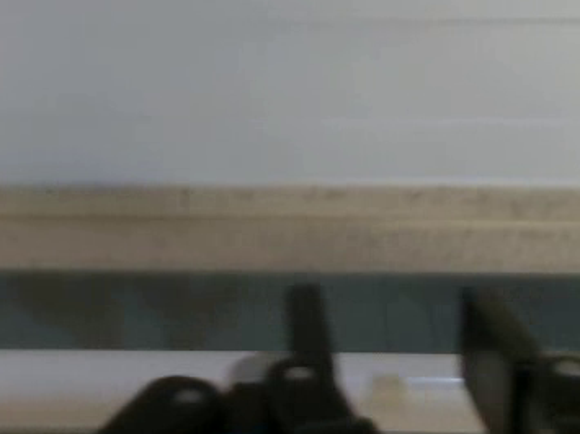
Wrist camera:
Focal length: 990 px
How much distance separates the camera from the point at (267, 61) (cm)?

The depth is 27.2 cm.

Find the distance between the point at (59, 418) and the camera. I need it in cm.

The depth is 25.1 cm.

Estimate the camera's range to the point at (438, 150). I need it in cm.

The depth is 26.2 cm.

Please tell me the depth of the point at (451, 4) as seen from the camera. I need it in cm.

Roughly 28.3 cm from the viewpoint.

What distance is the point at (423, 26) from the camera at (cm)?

It's roughly 27.9 cm from the lens.

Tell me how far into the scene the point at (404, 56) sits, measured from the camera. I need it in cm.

Depth: 27.4 cm.

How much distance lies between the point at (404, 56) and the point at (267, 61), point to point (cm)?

Straight line: 3.8 cm.

